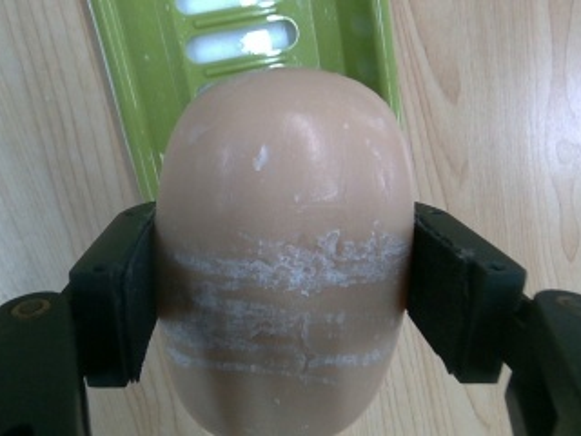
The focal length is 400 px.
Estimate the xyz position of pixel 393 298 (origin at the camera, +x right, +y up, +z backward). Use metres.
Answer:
(0.019, -0.015, -0.074)

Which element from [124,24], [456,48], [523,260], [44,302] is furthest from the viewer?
[523,260]

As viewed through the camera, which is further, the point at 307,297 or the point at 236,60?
the point at 236,60

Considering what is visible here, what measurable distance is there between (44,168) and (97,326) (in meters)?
0.113

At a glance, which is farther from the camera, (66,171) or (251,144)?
(66,171)

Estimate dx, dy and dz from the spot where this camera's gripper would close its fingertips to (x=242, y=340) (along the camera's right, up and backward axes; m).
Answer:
(-0.008, -0.015, 0.044)

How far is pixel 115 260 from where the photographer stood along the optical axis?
0.062 meters

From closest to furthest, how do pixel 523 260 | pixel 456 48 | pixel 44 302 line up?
1. pixel 44 302
2. pixel 456 48
3. pixel 523 260

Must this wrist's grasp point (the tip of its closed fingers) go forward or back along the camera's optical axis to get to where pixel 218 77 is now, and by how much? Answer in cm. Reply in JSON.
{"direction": "forward", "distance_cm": 3.9}

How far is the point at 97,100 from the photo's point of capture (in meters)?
0.145

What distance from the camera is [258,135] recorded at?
6.4cm

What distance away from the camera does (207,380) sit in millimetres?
73

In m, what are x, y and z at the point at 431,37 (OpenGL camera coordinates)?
(0.060, 0.077, -0.173)

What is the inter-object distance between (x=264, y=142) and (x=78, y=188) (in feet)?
0.386

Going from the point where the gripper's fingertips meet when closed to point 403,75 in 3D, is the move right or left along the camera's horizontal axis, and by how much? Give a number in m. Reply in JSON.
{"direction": "right", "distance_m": 0.049}

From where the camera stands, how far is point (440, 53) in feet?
0.577

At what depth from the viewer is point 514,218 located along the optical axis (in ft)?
0.662

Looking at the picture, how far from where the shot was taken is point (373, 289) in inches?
2.76

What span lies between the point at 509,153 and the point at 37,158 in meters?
0.206

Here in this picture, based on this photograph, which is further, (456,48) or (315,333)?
(456,48)

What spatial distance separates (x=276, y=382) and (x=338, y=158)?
0.041 meters

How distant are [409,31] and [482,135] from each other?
2.29 inches

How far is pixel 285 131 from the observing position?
0.064 m

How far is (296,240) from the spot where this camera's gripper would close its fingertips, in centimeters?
4.9

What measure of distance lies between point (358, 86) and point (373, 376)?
5.4cm

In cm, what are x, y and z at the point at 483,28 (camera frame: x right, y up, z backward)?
(8.4, 8.3, -17.8)

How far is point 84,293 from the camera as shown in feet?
0.194
